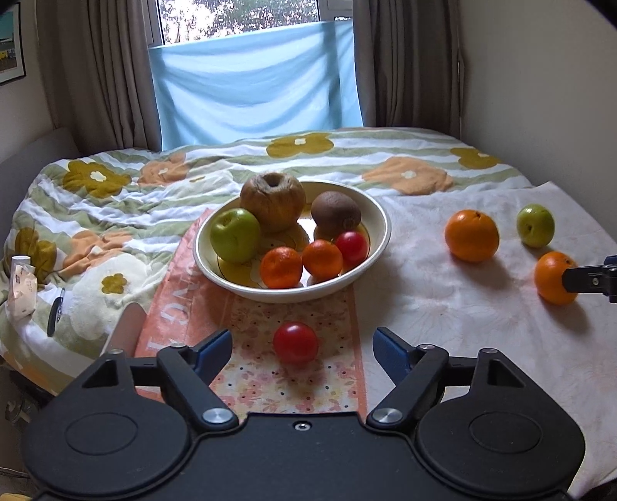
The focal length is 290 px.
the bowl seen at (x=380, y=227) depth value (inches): 10.9
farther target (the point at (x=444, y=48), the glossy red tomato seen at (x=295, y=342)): point at (x=444, y=48)
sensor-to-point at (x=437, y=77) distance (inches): 45.4
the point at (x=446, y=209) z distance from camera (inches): 13.3
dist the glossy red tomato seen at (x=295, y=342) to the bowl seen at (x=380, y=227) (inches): 5.8
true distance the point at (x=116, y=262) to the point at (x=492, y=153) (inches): 60.7
